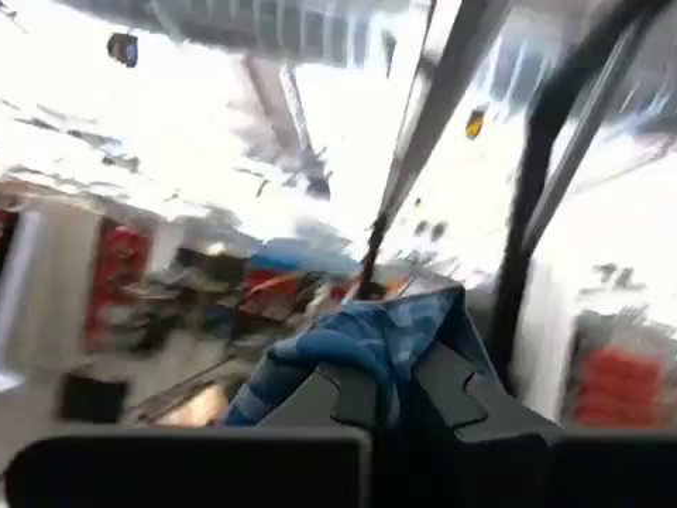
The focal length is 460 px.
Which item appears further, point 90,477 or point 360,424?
point 360,424

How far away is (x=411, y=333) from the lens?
0.09 metres

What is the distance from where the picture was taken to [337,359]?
0.262 ft

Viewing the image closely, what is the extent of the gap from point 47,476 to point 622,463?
0.04 meters

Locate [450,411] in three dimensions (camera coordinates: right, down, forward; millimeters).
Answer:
(16, 22, 63)

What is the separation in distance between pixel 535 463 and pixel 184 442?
3.0 centimetres

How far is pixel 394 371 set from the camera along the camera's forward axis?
0.08 m

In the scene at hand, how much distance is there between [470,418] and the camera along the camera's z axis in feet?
0.20

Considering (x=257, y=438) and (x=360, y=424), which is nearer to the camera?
(x=257, y=438)

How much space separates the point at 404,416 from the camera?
0.08m

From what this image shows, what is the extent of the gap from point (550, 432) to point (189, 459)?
2.9 cm

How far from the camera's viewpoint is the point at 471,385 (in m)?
0.07

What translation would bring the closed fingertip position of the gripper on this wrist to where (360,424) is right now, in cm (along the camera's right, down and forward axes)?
(-0.9, 0.2, -5.0)

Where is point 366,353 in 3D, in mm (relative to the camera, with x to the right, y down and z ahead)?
(5, 18, 81)

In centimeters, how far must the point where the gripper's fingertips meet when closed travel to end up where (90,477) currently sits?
8.0

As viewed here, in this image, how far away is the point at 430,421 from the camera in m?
0.07

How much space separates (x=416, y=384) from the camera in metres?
0.07

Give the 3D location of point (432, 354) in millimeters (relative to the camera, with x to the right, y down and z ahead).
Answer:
(17, 18, 82)

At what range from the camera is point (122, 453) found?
3.5 cm
